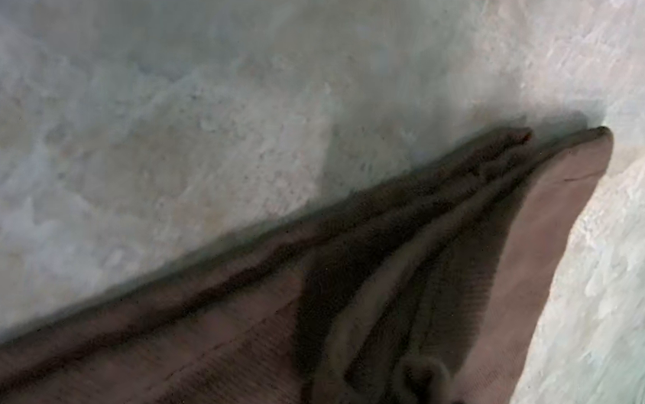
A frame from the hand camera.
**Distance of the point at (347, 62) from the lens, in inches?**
4.3 in.

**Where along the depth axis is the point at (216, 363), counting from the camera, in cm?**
12.9 cm.

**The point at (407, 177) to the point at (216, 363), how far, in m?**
0.062 m.

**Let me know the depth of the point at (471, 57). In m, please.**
0.128 m.

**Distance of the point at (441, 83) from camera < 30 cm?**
Yep.

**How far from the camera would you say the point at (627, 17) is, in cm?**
15.8 cm.

